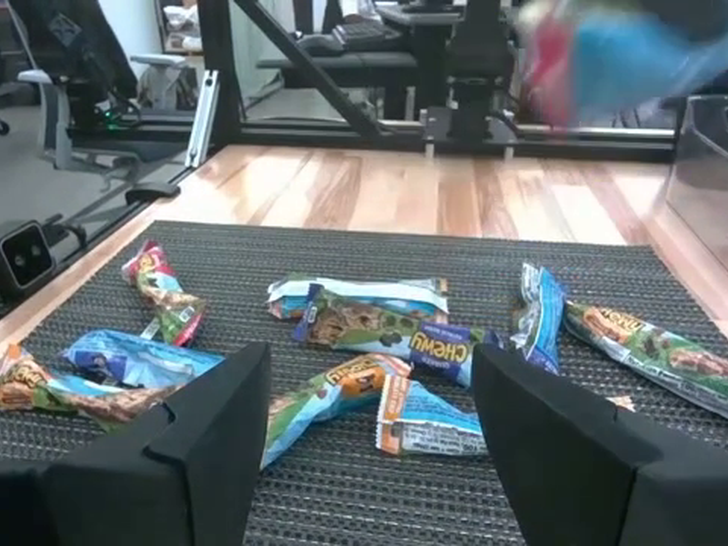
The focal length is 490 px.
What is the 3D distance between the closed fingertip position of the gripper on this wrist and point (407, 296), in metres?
0.241

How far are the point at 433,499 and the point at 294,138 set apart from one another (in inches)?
24.23

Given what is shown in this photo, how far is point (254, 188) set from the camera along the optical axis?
0.594m

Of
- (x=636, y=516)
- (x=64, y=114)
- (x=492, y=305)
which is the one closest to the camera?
(x=636, y=516)

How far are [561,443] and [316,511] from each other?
0.178 m

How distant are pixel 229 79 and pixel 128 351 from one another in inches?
20.99

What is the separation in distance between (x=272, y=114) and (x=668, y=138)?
23.13 inches

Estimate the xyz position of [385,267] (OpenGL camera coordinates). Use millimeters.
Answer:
(18, 5, -428)

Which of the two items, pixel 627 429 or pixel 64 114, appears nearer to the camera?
pixel 627 429

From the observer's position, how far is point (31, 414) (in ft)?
0.866

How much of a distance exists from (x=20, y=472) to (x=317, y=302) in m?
0.303

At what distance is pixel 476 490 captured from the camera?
0.238 meters

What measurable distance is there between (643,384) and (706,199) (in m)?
0.273

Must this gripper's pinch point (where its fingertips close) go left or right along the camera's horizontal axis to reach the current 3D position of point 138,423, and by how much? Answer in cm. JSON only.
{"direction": "left", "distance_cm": 3.3}

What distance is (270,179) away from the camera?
623 millimetres

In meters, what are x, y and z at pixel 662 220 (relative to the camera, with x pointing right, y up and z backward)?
(0.306, 0.054, -0.531)

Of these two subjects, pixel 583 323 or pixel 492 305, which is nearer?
pixel 583 323

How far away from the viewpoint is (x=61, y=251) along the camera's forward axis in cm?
43.8

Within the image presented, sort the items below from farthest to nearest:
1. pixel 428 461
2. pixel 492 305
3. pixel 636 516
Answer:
pixel 492 305
pixel 428 461
pixel 636 516

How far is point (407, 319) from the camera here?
12.36 inches

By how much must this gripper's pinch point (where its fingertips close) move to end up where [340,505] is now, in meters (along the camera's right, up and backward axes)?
(-0.013, -0.088, -0.117)

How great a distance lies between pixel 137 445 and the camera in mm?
60

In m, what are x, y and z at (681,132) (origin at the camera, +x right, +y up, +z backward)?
(0.325, 0.144, -0.531)

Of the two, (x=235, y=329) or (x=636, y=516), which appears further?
(x=235, y=329)

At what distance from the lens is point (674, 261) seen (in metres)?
0.454

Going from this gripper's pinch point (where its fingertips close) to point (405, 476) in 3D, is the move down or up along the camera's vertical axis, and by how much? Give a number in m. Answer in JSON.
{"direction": "down", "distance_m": 0.081}

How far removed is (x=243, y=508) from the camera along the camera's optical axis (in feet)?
0.275
